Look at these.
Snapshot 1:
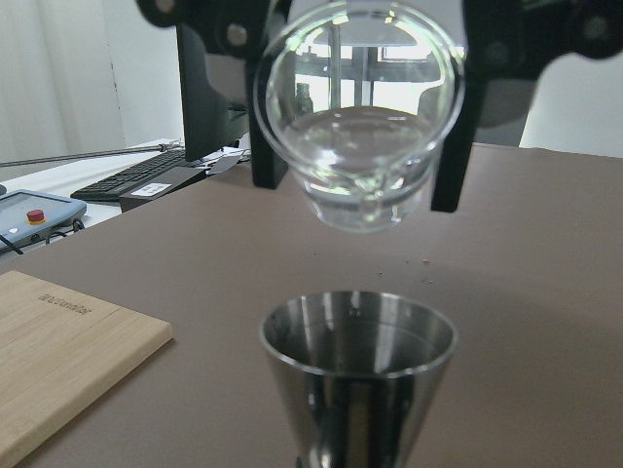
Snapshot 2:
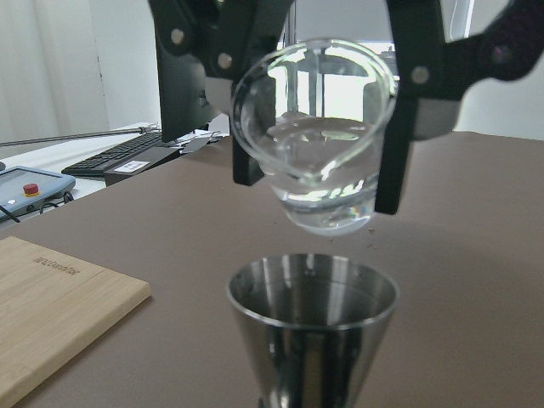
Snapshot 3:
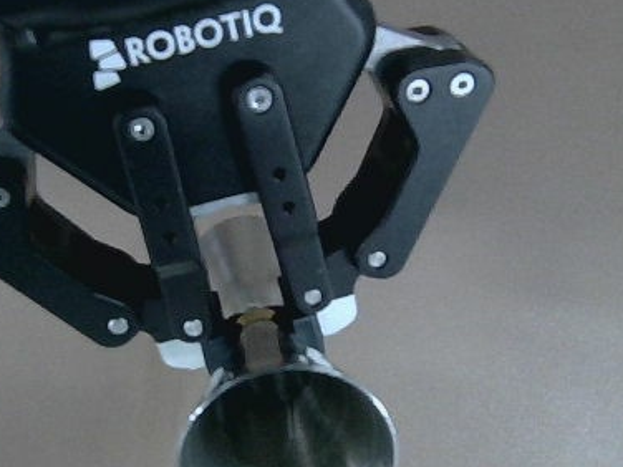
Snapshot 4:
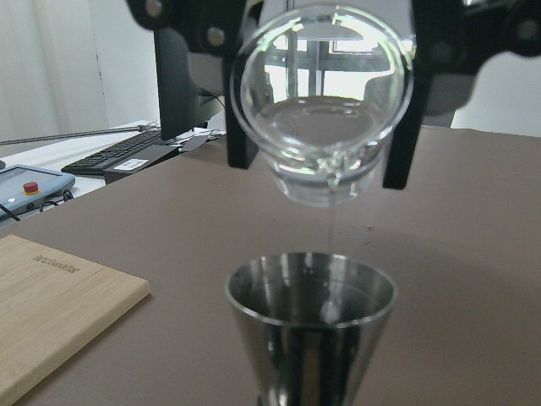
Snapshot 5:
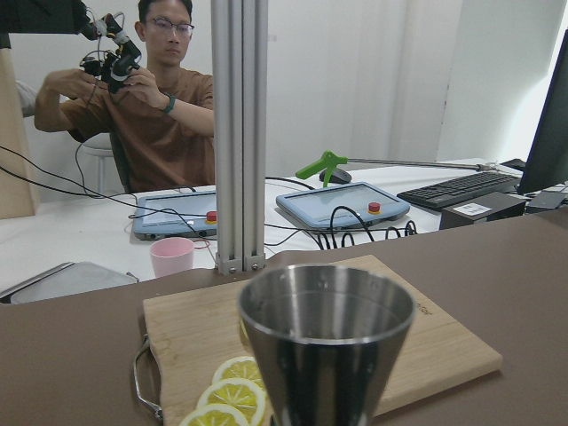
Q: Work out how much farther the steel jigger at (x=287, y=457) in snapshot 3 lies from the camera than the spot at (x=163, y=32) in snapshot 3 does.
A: 26 mm
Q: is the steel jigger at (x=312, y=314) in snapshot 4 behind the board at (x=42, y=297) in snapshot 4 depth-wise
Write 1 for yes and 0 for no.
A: 0
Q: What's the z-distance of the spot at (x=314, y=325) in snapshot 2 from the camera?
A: 124 mm
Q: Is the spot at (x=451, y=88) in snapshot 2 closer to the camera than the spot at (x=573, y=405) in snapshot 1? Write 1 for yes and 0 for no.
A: 1
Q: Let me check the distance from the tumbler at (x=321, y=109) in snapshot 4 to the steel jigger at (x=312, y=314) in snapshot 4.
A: 63 mm
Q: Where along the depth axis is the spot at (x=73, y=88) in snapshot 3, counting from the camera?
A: 152 mm
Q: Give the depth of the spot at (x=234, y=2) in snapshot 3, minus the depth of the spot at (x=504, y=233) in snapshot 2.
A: -426 mm
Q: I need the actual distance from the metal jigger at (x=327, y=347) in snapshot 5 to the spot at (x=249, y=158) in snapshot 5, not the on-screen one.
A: 409 mm
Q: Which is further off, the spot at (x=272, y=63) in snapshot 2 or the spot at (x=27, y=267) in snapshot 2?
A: The spot at (x=27, y=267) in snapshot 2
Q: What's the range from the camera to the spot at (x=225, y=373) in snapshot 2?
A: 339 mm
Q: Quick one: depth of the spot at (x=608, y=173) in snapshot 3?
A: 370 mm
